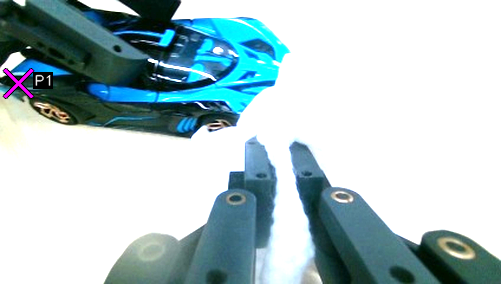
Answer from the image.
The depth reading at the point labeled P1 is 118 mm.
